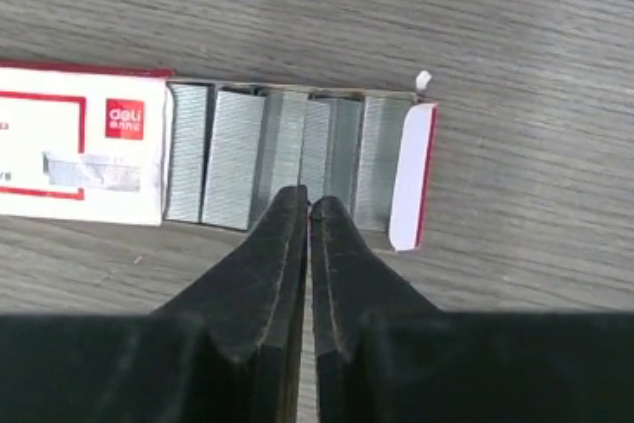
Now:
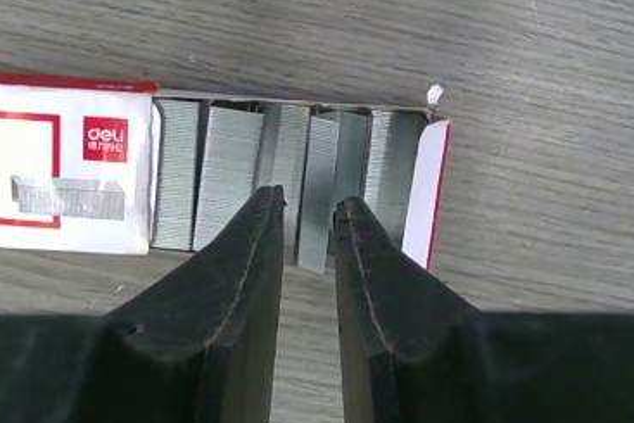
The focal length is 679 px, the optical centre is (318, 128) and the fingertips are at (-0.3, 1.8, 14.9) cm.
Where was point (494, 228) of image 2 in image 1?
[483, 207]
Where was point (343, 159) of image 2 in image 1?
[338, 141]
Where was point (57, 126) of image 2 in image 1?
[83, 107]
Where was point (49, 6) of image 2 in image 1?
[78, 3]
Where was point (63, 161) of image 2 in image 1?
[87, 138]
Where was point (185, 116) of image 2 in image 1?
[195, 99]
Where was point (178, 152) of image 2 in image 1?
[189, 132]
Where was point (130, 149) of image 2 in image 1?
[146, 128]
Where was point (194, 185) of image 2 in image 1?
[203, 162]
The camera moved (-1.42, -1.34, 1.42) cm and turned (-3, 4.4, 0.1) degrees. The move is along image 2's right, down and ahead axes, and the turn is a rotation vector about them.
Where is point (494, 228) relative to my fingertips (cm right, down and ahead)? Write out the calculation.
Match in image 1: (483, 207)
Lens distortion: small
Without the rotation = (483, 207) rotated by (3, -4.4, -0.1) degrees = (428, 170)
Parallax in x = 428 - 494 = -66 px
Pixels from centre = 428 - 318 = 110 px
Depth = (focal length · move right - pixels from centre · move ahead) / parallax = (679 · (-1.42) - 110 · 1.42) / (-66) = (-964.18 - 156.2) / (-66) = -1120.38 / (-66) = 17.0 cm
Right of the camera = (x - centre x) · depth / focal length = (494 - 318) · 17.0 / 679 = 4.4 cm
Down from the camera = (y - centre y) · depth / focal length = (228 - 128) · 17.0 / 679 = 2.5 cm
From the fingertips = (right, down, depth) - fingertips = (4.4, 2.5, 17.0) - (-0.3, 1.8, 14.9) = (4.7, 0.7, 2.1) cm
Between the fingers? no
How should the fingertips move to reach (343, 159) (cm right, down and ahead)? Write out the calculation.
Match in image 1: (338, 141)
Lens distortion: small
Without the rotation = (338, 141) rotated by (3, -4.4, -0.1) degrees = (286, 105)
Parallax in x = 286 - 343 = -57 px
Pixels from centre = 286 - 318 = -32 px
Depth = (focal length · move right - pixels from centre · move ahead) / parallax = (679 · (-1.42) - (-32) · 1.42) / (-57) = (-964.18 - (-45.44)) / (-57) = -918.74 / (-57) = 16.1 cm
Right of the camera = (x - centre x) · depth / focal length = (343 - 318) · 16.1 / 679 = 0.6 cm
Down from the camera = (y - centre y) · depth / focal length = (159 - 128) · 16.1 / 679 = 0.7 cm
From the fingertips = (right, down, depth) - fingertips = (0.6, 0.7, 16.1) - (-0.3, 1.8, 14.9) = (0.9, -1.1, 1.2) cm
Between the fingers? no
